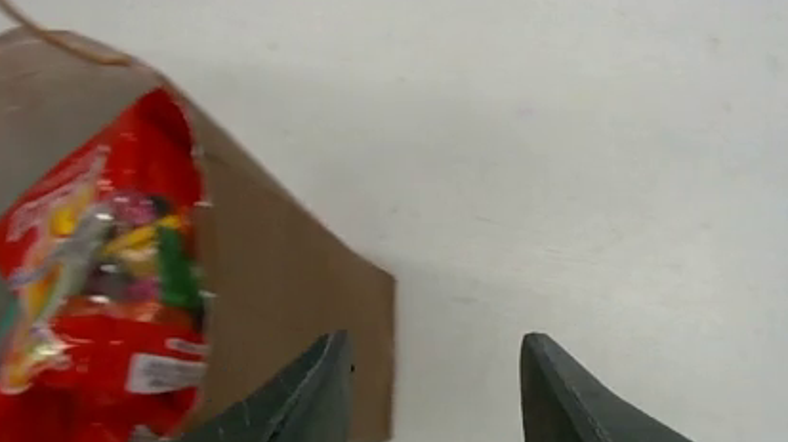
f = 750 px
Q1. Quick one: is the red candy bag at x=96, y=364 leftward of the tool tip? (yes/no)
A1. yes

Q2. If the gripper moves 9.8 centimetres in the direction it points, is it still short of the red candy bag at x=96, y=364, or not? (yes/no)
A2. no

